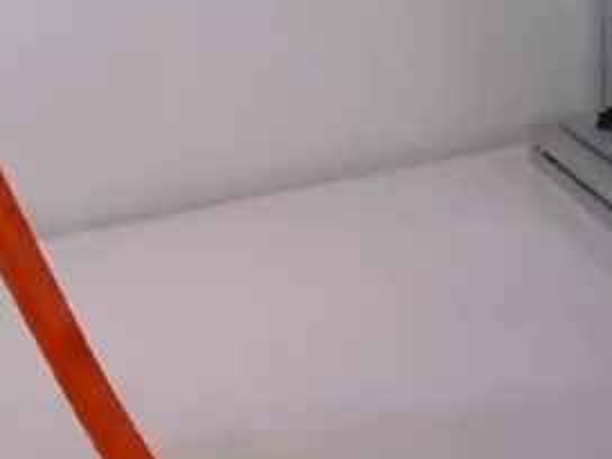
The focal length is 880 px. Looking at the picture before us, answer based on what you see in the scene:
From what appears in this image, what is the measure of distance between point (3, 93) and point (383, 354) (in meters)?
0.508

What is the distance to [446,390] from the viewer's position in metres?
0.532

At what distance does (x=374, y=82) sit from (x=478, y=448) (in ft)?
1.664

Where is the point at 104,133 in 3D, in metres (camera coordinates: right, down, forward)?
(-0.205, -0.096, 0.901)

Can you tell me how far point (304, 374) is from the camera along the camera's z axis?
0.575 metres

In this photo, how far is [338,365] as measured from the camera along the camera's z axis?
1.898 feet

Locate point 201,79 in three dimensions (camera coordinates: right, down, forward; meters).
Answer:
(-0.105, -0.146, 0.892)

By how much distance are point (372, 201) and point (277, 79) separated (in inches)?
6.11

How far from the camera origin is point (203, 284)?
29.06 inches

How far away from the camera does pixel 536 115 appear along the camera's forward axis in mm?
930

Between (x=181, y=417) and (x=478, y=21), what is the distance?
0.529 meters

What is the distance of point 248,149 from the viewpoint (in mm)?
920

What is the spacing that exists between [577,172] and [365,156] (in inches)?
9.20

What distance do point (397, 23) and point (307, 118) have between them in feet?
0.406

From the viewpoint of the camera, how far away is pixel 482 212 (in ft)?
2.581

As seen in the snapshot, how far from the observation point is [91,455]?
520 mm

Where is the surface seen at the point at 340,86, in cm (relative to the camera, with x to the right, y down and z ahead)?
(3.3, -13.9, 90.5)

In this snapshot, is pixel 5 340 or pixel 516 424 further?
pixel 5 340

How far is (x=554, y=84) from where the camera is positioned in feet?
3.020
